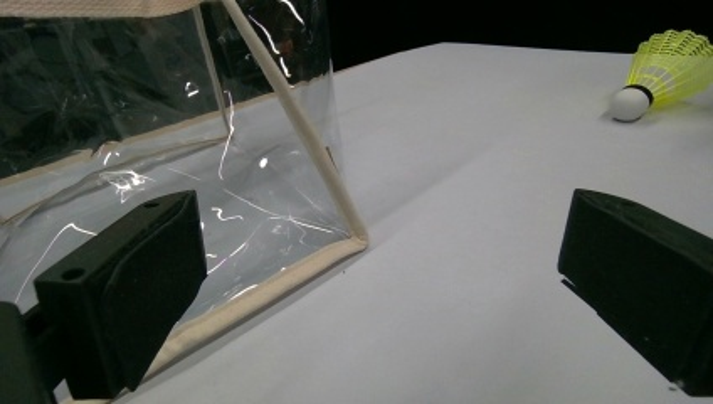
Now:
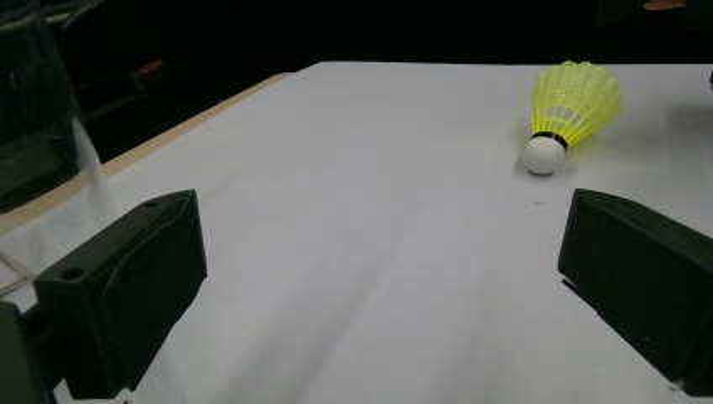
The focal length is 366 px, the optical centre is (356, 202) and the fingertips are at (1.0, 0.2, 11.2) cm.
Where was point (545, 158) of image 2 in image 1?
[629, 106]
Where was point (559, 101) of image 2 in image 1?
[653, 62]
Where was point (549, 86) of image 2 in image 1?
[648, 49]
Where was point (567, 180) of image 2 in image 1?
[647, 128]
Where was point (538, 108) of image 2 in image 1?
[635, 66]
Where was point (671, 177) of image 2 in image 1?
out of view
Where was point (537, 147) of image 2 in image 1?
[624, 96]
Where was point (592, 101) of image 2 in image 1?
[685, 64]
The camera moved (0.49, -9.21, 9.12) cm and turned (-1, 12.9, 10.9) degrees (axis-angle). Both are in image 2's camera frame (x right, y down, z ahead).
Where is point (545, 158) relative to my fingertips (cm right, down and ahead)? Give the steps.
In image 1: (629, 106)
Lens distortion: small
Without the rotation = (629, 106) rotated by (1, -12.9, -10.9) degrees = (499, 74)
Shift in y = 74 − 158 = -84 px
Pixels from centre = 74 − 202 = -128 px
Depth = (focal length × move down − pixels from centre × move ahead) ÷ shift = (366 × (-9.21) − (-128) × 9.12) ÷ (-84) = (-3370.86 − (-1167.36)) ÷ (-84) = -2203.5 ÷ (-84) = 26.2 cm
Right of the camera = (x − centre x) × depth ÷ focal length = (545 − 356) × 26.2 ÷ 366 = 13.5 cm
Down from the camera = (y − centre y) × depth ÷ focal length = (158 − 202) × 26.2 ÷ 366 = -3.1 cm
Offset = (right, down, depth) − fingertips = (13.5, -3.1, 26.2) − (1.0, 0.2, 11.2) = (12.5, -3.3, 15.0) cm
Is that point where the fingertips would close? no
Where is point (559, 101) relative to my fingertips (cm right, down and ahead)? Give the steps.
In image 1: (653, 62)
Lens distortion: small
Without the rotation = (653, 62) rotated by (1, -12.9, -10.9) degrees = (511, 33)
Shift in y = 33 − 101 = -68 px
Pixels from centre = 33 − 202 = -169 px
Depth = (focal length × move down − pixels from centre × move ahead) ÷ shift = (366 × (-9.21) − (-169) × 9.12) ÷ (-68) = (-3370.86 − (-1541.28)) ÷ (-68) = -1829.58 ÷ (-68) = 26.9 cm
Right of the camera = (x − centre x) × depth ÷ focal length = (559 − 356) × 26.9 ÷ 366 = 14.9 cm
Down from the camera = (y − centre y) × depth ÷ focal length = (101 − 202) × 26.9 ÷ 366 = -7.4 cm
Offset = (right, down, depth) − fingertips = (14.9, -7.4, 26.9) − (1.0, 0.2, 11.2) = (13.9, -7.6, 15.7) cm
Is that point where the fingertips would close? no
